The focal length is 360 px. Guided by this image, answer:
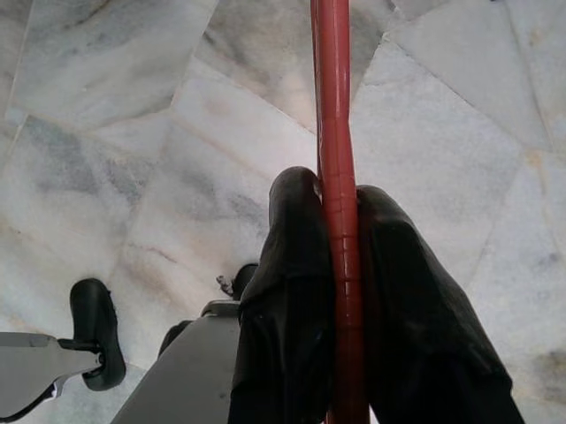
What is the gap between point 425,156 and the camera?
63.8 centimetres

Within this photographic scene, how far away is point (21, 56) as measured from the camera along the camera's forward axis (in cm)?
64.8

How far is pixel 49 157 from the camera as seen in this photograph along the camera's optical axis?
25.11 inches

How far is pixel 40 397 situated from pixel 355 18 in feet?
2.45

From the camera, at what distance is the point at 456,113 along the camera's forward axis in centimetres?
64.4

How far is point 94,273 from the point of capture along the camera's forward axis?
626 mm

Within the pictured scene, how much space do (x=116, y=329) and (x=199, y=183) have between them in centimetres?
29.1

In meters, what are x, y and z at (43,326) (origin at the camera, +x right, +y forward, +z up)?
(-0.424, 0.621, -0.208)

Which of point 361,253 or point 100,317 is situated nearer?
point 361,253

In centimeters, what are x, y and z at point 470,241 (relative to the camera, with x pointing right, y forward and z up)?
(32.6, 63.4, -6.0)

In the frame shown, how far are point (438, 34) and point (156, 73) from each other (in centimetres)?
51.7

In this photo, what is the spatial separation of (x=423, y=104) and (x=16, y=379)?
0.71 meters

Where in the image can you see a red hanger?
[332, 106]

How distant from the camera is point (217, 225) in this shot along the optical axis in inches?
24.75

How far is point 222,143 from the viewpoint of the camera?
63.6 cm

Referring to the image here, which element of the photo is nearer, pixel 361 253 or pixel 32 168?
pixel 361 253

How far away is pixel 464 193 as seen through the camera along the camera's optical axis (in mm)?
637
